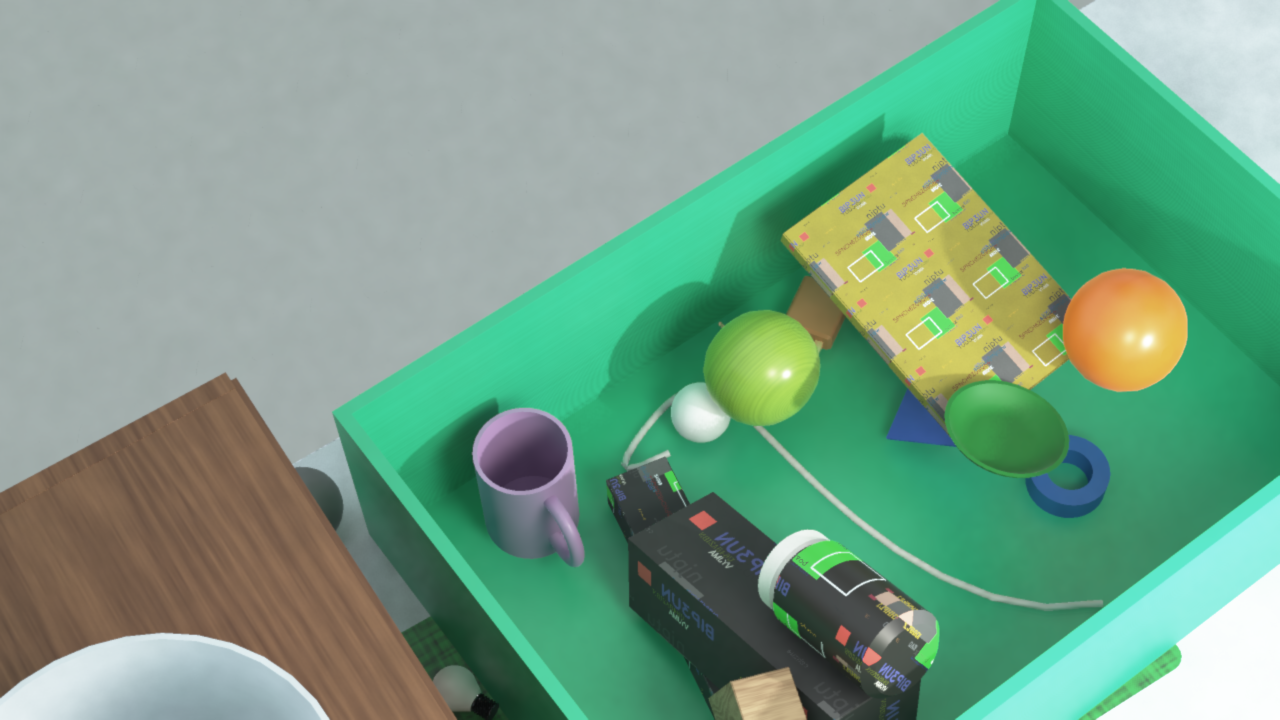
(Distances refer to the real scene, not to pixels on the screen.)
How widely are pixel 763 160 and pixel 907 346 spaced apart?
0.523 ft

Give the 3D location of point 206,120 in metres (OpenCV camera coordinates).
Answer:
(-0.588, -0.325, 2.713)

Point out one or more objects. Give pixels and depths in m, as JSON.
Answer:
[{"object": "mug", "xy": [524, 465], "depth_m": 1.405}]

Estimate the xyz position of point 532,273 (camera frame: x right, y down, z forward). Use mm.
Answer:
(-138, -111, 2568)

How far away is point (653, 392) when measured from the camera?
145.8 centimetres

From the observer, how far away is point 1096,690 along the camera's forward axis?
1.291m

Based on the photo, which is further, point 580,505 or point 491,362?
point 580,505

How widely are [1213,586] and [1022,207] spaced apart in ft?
1.214

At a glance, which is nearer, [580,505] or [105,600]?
[105,600]

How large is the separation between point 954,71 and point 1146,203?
17.3 centimetres

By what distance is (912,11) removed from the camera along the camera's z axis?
278.7cm

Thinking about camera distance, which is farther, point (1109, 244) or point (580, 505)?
point (1109, 244)

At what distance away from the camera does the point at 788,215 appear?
4.726 feet

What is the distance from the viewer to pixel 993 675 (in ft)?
4.383

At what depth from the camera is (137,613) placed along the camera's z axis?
1.090 m

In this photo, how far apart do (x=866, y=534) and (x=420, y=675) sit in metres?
0.429

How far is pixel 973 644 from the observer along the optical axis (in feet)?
4.422

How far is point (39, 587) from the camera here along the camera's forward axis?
110.0cm
